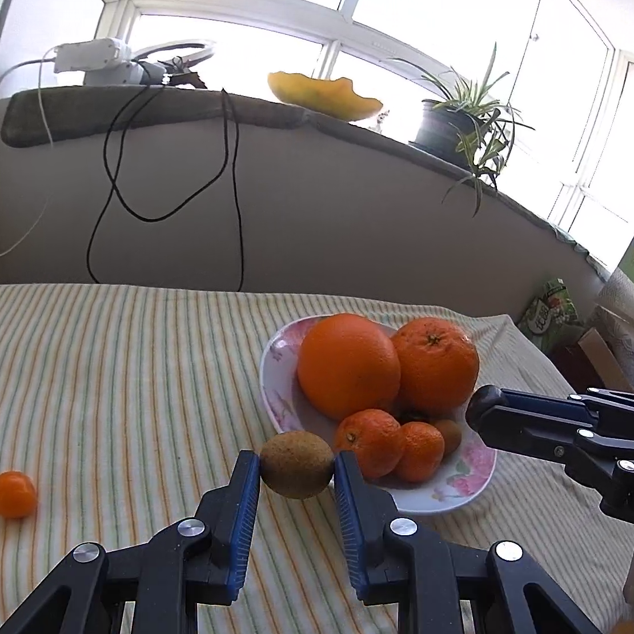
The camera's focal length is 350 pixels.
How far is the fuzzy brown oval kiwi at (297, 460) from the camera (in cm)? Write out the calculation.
Physical size: about 2.4 cm
Opposite edges: (297, 430), (297, 499)
Apparent size = 499 - 430 = 69 px
Depth = focal length * physical size / apparent size = 350 * 2.4 / 69 = 12.2 cm
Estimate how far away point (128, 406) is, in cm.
20.0
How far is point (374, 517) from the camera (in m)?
0.08
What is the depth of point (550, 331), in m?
0.72
